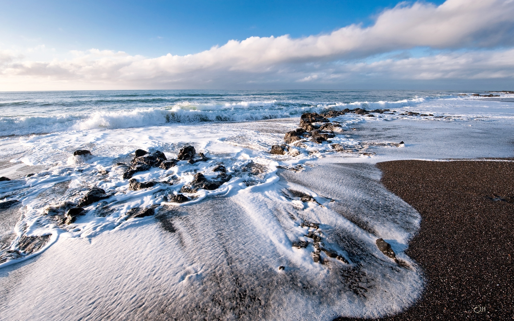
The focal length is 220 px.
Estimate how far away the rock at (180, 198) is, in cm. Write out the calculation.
Edge pixels: (170, 198), (189, 198)
Actual size ≈ 29.5 cm
Size in the image = 189 − 170 = 19 px
Depth = focal length × actual size / size in the image = 220 × 29.5 / 19 = 341.6 cm
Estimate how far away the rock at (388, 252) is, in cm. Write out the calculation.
Edge pixels: (376, 240), (398, 262)
Actual size ≈ 33.7 cm
Size in the image = √((398 − 376)² + (262 − 240)²) = 31 px
Depth = focal length × actual size / size in the image = 220 × 33.7 / 31 = 239.2 cm
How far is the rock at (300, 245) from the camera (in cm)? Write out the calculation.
Edge pixels: (291, 245), (309, 243)
Actual size ≈ 19.3 cm
Size in the image = √((309 − 291)² + (245 − 243)²) = 18 px
Depth = focal length × actual size / size in the image = 220 × 19.3 / 18 = 235.9 cm
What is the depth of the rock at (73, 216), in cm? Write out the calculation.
Edge pixels: (79, 207), (65, 223)
Actual size ≈ 30.7 cm
Size in the image = √((79 − 65)² + (223 − 207)²) = 21 px
Depth = focal length × actual size / size in the image = 220 × 30.7 / 21 = 321.6 cm
